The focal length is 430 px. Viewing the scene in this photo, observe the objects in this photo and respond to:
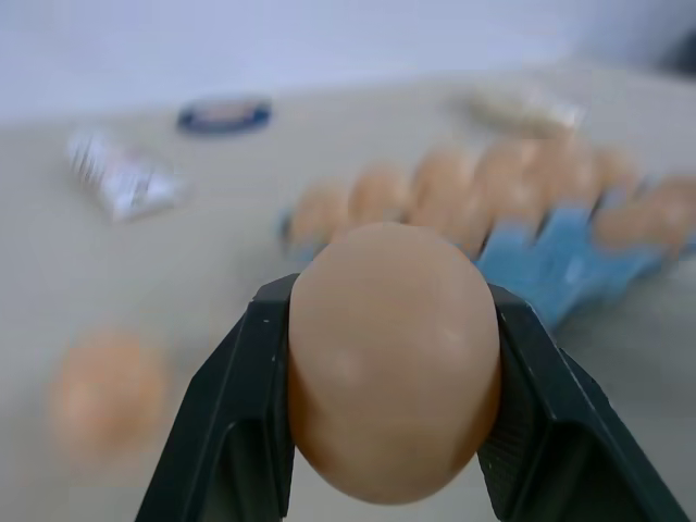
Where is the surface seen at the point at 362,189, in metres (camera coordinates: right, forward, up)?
(0.009, 0.245, 0.042)

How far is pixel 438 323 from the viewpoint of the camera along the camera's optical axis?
0.218 feet

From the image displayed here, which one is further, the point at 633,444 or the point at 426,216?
the point at 426,216

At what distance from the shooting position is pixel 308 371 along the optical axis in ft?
0.222

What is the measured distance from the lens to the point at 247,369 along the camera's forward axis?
6.4 centimetres

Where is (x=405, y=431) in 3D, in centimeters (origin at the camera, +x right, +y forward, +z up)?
(0.9, 6.4, -2.5)

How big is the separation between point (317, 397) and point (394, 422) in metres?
0.012

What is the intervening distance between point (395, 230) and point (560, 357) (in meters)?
0.035

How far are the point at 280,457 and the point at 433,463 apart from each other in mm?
24

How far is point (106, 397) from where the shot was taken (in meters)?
0.165

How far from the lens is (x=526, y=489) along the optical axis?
0.062 meters

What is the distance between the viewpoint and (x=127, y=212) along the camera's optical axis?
1.146 ft

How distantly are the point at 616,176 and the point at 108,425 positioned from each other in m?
0.305

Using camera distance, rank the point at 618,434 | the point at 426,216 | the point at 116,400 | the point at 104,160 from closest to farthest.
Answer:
the point at 618,434 → the point at 116,400 → the point at 426,216 → the point at 104,160

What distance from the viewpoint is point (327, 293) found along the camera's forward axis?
7.2cm

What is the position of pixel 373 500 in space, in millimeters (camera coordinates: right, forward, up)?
(4, 69, -39)

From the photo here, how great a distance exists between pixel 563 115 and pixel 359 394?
1.640 feet

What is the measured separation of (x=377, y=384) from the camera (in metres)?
0.064

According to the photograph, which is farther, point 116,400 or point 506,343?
point 116,400

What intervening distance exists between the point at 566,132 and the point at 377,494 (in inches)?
19.18

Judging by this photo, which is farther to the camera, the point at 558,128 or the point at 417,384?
the point at 558,128

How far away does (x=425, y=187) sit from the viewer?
0.851 feet

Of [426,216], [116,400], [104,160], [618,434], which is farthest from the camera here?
[104,160]
